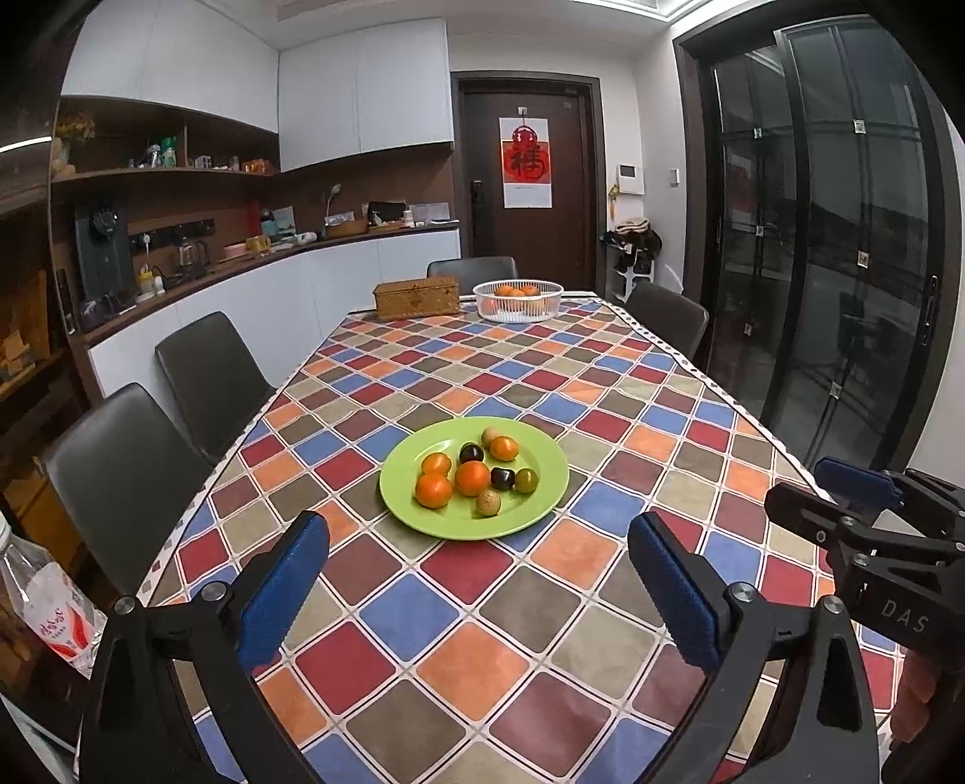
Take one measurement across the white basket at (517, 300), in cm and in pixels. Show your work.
Physical span ≈ 23.5 cm
Edges: (476, 301), (561, 301)
Span in pixels = 561 − 476 = 85 px
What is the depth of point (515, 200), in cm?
222.0
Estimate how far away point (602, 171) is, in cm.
196.3
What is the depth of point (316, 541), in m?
0.102
